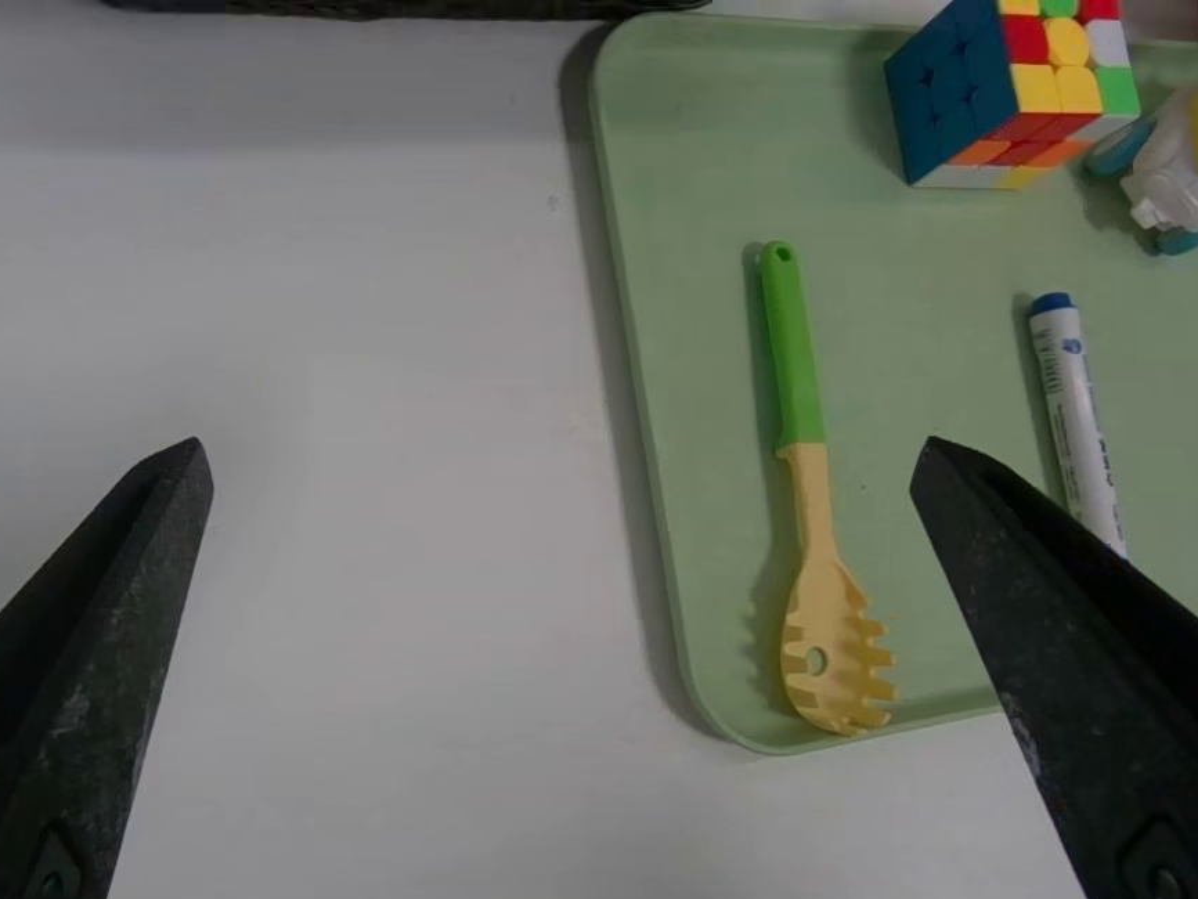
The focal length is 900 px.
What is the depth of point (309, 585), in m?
0.28
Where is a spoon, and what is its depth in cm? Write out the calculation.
Pixel: (808, 498)
Endpoints: (804, 298), (842, 734)
Apparent span = sqrt((842 - 804)**2 + (734 - 298)**2) = 438 px
Physical span ~ 15.3 cm
Distance from the camera = focal length * physical span / apparent span = 900 * 15.3 / 438 = 31.4 cm
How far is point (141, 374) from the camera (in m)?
0.27
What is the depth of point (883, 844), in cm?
30.9
